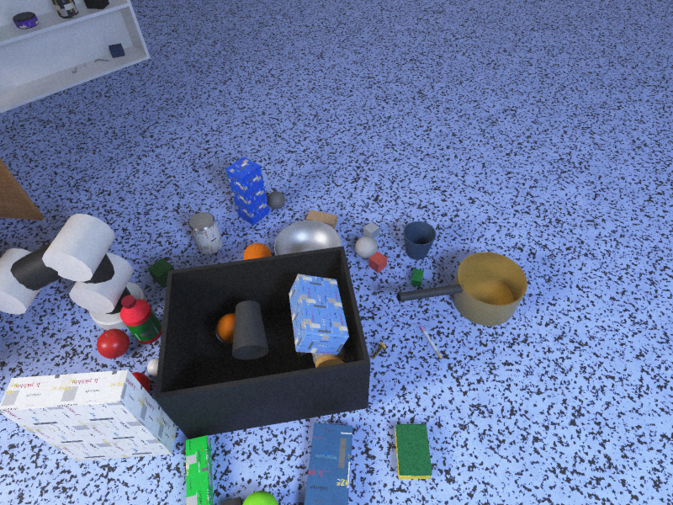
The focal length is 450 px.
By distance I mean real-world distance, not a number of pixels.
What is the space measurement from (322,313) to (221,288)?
29.1 cm

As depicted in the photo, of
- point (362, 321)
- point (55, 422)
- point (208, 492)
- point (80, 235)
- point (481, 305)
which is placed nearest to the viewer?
point (55, 422)

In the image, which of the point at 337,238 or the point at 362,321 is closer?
the point at 362,321

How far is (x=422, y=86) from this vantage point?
74.84 inches

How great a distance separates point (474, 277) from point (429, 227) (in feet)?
0.609

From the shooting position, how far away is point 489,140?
64.76 inches

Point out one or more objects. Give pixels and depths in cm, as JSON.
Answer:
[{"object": "box", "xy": [91, 414], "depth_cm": 77.5}, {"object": "block", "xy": [378, 262], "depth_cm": 124.1}]

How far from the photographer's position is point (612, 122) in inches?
66.69

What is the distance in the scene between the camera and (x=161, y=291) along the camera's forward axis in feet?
4.074

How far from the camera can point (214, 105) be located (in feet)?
6.069

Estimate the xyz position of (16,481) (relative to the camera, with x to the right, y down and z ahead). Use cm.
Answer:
(-66.7, 47.8, 93.4)

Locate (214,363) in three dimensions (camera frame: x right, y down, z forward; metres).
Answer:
(-0.299, 0.270, 1.094)

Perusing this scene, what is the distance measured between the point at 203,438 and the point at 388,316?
0.524m

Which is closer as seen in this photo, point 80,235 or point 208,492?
point 208,492

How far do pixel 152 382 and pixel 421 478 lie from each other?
2.129 feet

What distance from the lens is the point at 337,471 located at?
89.5cm

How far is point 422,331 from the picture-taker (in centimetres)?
113.0

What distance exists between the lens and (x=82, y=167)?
160.8 centimetres
